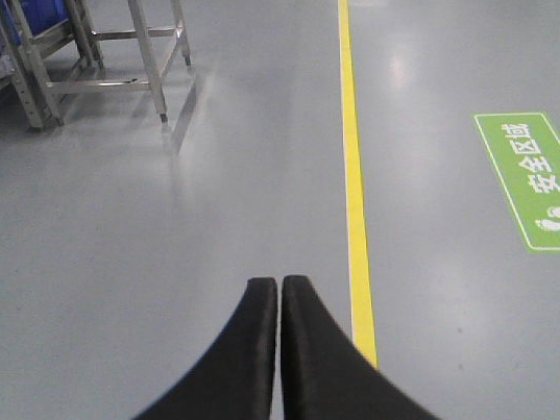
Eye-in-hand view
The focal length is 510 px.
distance camera to the spot at pixel (369, 277) (m) = 1.44
the spot at pixel (173, 210) z-depth (m) = 1.73
greater camera distance (the spot at pixel (423, 39), the spot at pixel (100, 137)) = spot at pixel (423, 39)
more remote of the spot at pixel (43, 184) and the spot at pixel (533, 369) = spot at pixel (43, 184)
sensor-to-spot at pixel (398, 229) distance (m) = 1.58
the spot at pixel (43, 184) → the spot at pixel (369, 277) length (m) = 1.23
